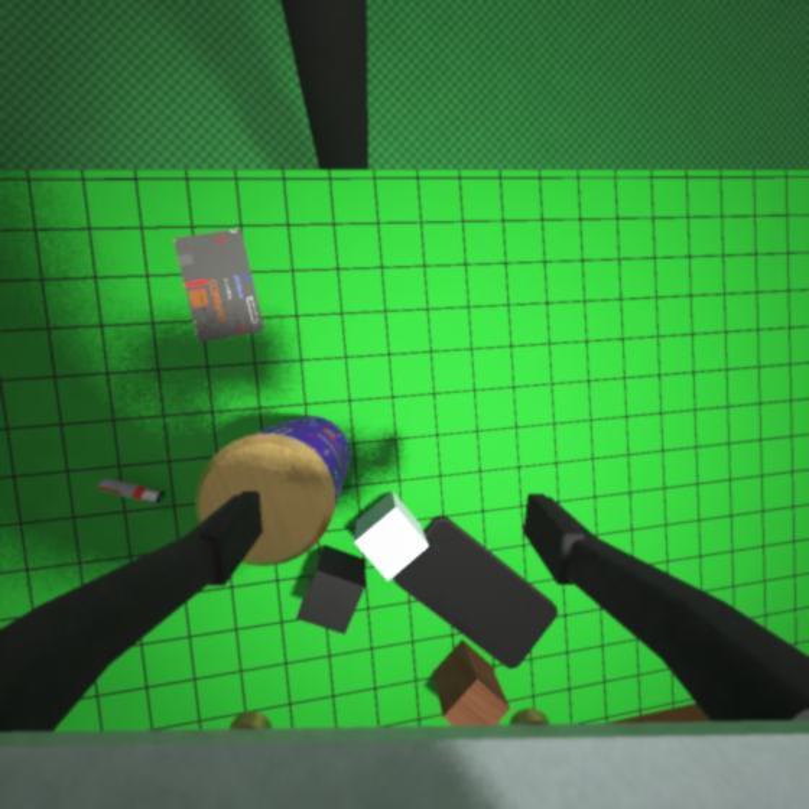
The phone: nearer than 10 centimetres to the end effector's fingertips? No
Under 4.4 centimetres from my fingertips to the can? No
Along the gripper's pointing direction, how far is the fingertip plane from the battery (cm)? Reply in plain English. Close to 12.7 centimetres.
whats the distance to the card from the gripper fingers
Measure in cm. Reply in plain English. The fingertips are 24.9 centimetres from the card.
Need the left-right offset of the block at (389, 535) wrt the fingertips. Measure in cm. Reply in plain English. My estimate is 0.6 centimetres left.
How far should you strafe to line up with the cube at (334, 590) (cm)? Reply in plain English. 4.8 centimetres left, more or less.
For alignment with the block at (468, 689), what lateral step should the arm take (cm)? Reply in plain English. About 5.8 centimetres right, I think.
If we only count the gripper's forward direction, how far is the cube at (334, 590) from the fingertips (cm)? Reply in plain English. 9.9 centimetres or so.
